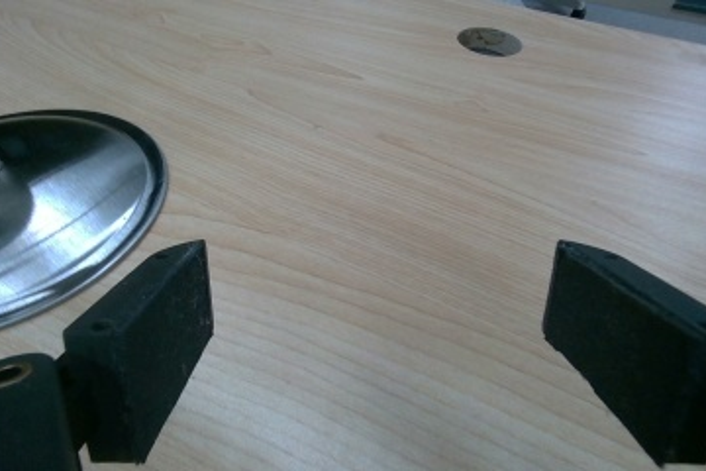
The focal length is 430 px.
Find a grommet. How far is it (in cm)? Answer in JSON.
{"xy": [489, 40], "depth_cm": 33.3}
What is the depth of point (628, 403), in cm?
7.7
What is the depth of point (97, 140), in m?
0.22
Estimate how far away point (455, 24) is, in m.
0.35
